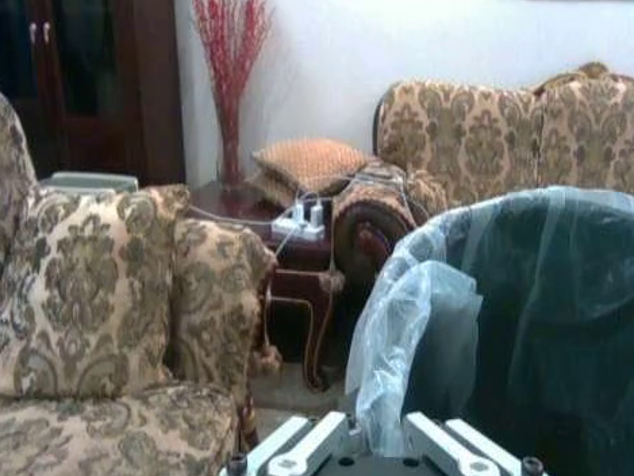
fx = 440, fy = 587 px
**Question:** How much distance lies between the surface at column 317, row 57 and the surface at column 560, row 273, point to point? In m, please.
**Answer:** 2.342

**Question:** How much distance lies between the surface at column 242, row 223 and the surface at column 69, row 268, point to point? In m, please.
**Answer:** 0.891

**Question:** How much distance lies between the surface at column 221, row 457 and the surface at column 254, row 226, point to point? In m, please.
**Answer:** 1.028

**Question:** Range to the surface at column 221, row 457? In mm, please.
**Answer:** 948

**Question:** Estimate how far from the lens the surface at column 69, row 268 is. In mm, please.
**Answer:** 1104

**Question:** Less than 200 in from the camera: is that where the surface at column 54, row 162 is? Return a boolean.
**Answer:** True

